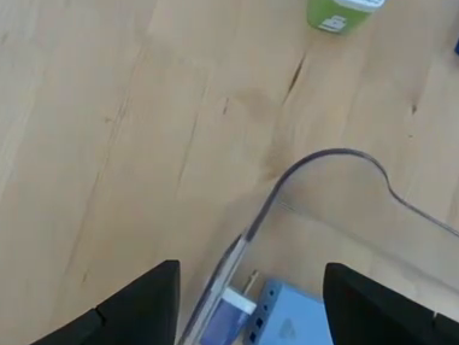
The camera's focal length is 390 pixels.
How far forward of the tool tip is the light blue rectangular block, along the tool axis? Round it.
0.09 m
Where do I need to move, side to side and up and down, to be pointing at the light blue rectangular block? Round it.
right 0.03 m / down 0.09 m
